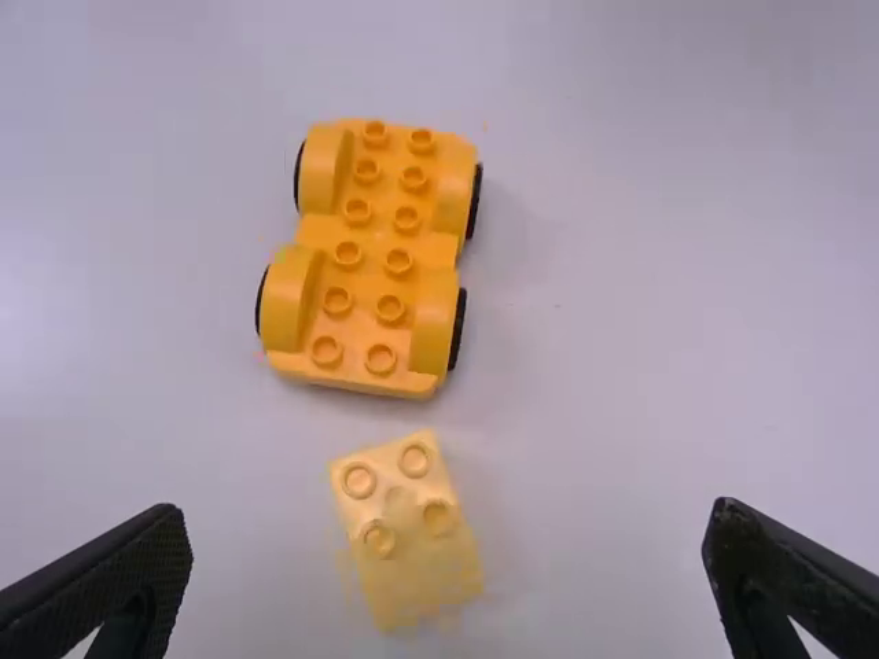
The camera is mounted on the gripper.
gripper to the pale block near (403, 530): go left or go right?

Left

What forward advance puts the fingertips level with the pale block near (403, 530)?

1.5 in

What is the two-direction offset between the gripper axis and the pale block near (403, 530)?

0.4 in left and 1.6 in down

